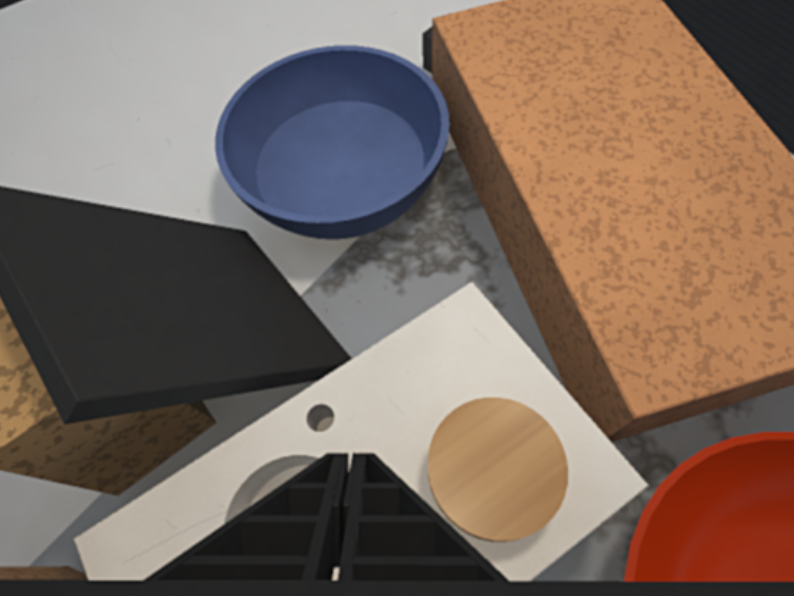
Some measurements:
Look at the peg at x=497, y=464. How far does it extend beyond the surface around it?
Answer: 11 mm
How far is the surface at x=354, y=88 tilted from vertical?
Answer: 26 deg
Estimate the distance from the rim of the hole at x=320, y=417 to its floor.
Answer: 19 mm
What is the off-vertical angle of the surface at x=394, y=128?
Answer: 90 deg
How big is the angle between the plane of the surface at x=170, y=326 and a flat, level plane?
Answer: 54 deg
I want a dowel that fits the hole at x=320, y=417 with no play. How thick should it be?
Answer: 10 mm
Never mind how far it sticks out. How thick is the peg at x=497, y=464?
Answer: 44 mm
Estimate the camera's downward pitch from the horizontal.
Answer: 63 deg
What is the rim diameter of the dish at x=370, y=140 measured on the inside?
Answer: 117 mm
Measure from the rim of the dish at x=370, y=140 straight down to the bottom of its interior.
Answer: 29 mm
